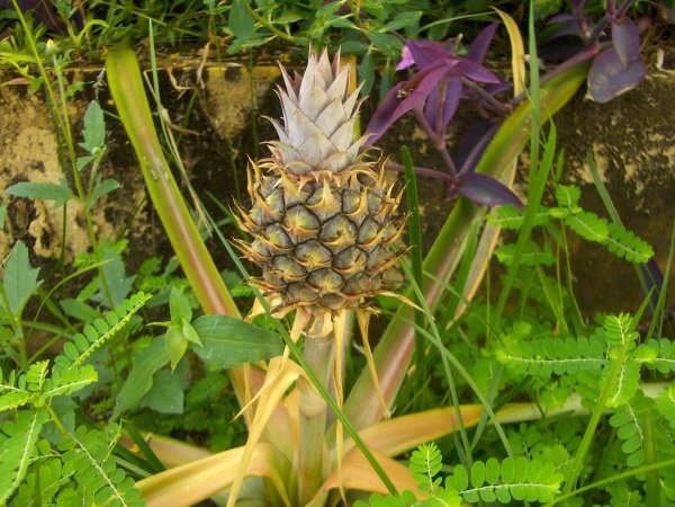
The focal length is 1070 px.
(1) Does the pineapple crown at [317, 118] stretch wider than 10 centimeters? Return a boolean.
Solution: false
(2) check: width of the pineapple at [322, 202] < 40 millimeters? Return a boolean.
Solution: false
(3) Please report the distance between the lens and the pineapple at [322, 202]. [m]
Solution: The depth is 0.687 meters.
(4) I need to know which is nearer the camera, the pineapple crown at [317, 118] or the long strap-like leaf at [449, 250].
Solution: It looks like the pineapple crown is nearer.
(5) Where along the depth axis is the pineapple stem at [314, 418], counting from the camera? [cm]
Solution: Roughly 79.6 centimeters from the viewpoint.
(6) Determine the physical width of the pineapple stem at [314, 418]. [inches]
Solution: I'd say 0.7 inches.
